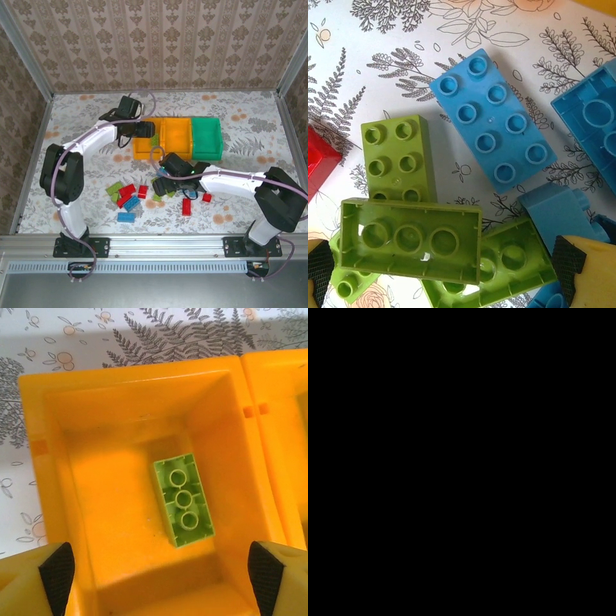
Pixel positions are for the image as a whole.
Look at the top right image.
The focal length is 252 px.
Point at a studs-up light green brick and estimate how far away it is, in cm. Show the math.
Location: (398, 157)
Endpoints: (365, 165), (431, 157)
Apparent span = √((431 - 365)² + (165 - 157)²) = 66 px
Physical span ≈ 3.3 cm
Depth = focal length × physical span / apparent span = 252 × 3.3 / 66 = 12.6 cm
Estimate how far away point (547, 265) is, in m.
0.120
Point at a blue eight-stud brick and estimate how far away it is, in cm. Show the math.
Location: (492, 131)
Endpoints: (454, 66), (529, 177)
Apparent span = √((529 - 454)² + (177 - 66)²) = 134 px
Physical span ≈ 6.3 cm
Depth = focal length × physical span / apparent span = 252 × 6.3 / 134 = 11.8 cm
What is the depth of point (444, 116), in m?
0.141
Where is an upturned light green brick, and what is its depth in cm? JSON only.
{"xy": [410, 240], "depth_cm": 11.4}
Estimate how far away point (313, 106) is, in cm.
15.5
